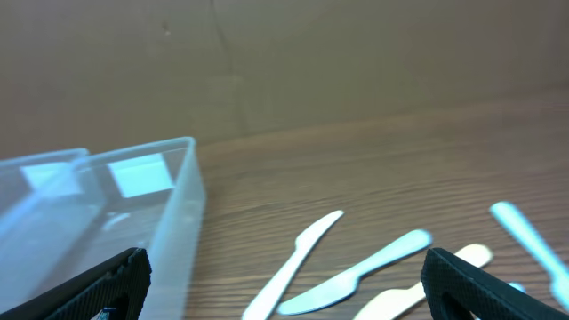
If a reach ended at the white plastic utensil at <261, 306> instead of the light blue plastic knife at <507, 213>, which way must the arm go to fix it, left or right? right
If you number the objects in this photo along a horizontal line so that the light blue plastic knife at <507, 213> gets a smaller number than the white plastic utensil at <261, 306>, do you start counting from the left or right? right
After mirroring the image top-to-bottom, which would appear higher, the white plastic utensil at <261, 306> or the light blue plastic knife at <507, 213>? the white plastic utensil
